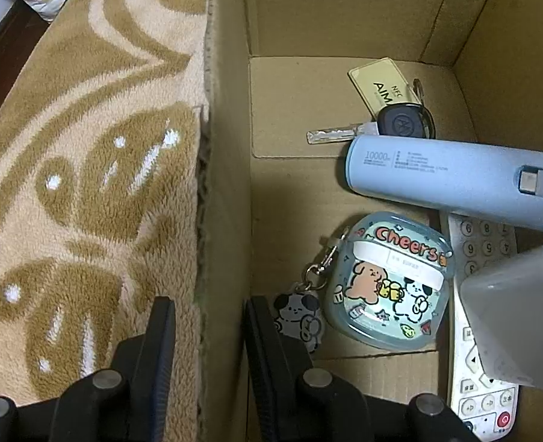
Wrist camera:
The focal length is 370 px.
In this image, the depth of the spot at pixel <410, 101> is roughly 194 millimetres.
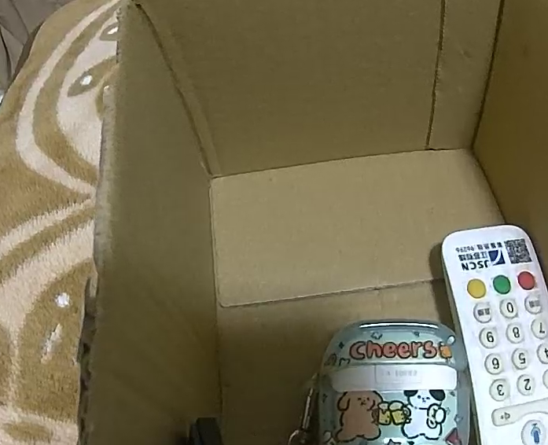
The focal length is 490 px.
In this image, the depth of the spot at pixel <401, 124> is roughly 217 millimetres.
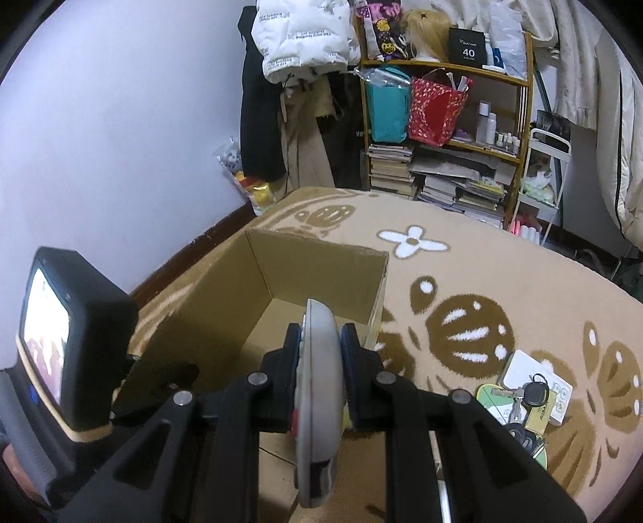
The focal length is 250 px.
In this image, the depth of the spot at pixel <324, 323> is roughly 116 millimetres.
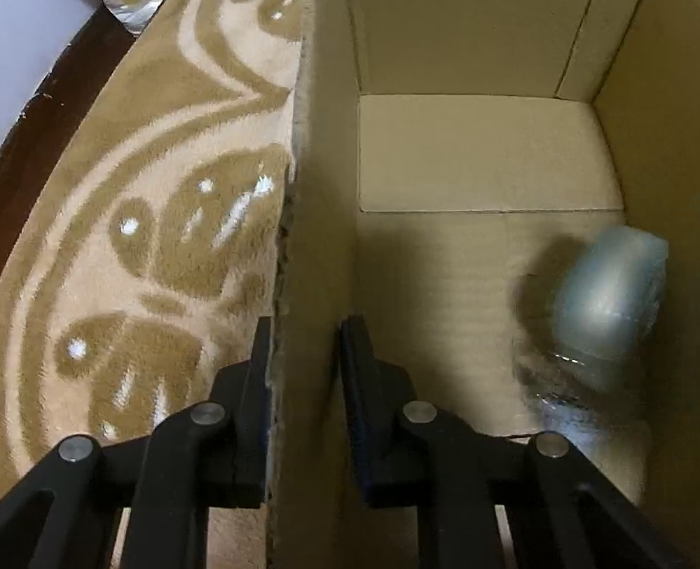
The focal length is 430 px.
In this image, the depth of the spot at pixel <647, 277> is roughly 134 millimetres.
